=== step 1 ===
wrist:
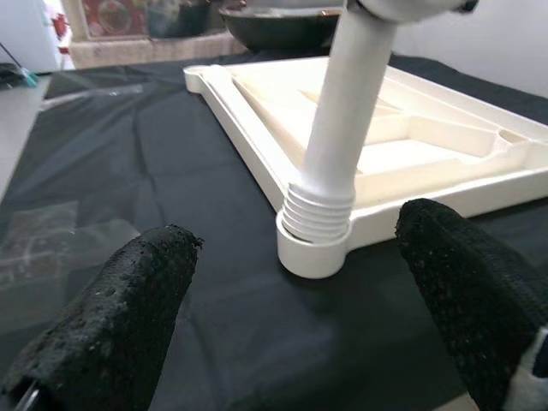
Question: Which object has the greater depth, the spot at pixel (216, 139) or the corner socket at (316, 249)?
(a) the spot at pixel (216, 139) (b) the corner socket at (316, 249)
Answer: a

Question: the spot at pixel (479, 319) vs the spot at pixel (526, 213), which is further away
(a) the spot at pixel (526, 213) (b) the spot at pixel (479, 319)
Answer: a

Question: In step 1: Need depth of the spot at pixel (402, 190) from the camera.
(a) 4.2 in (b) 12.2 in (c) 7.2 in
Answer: b

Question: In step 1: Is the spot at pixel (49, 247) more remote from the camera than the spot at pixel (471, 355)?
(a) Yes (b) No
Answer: a

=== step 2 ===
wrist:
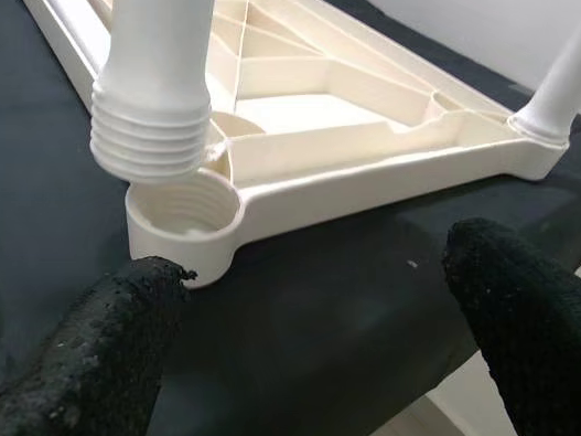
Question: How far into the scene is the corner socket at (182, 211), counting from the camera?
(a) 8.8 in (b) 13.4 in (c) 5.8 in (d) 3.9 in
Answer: a

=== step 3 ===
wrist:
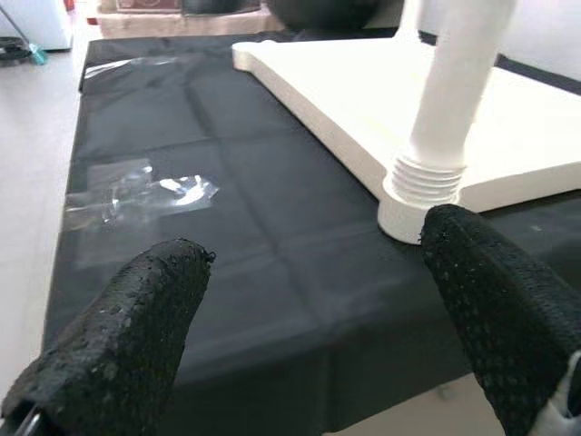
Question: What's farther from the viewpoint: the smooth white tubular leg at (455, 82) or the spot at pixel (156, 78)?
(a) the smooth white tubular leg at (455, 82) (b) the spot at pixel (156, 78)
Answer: b

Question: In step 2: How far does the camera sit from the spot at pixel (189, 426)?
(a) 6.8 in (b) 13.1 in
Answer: a

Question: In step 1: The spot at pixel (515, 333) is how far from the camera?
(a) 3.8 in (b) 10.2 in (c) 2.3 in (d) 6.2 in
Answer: c

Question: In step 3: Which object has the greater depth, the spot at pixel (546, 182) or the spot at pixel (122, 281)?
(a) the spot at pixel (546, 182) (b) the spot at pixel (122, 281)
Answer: a

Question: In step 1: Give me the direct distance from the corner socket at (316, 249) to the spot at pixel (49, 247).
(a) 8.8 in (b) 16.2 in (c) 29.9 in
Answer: a

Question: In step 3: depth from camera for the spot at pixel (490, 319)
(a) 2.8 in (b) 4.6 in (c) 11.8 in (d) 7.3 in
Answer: a

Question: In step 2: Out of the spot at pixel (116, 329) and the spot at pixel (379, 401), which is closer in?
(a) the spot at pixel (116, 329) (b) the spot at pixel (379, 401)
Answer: a

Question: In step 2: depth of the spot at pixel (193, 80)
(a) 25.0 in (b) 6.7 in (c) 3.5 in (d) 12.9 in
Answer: b

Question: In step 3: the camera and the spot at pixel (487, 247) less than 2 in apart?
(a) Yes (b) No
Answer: b

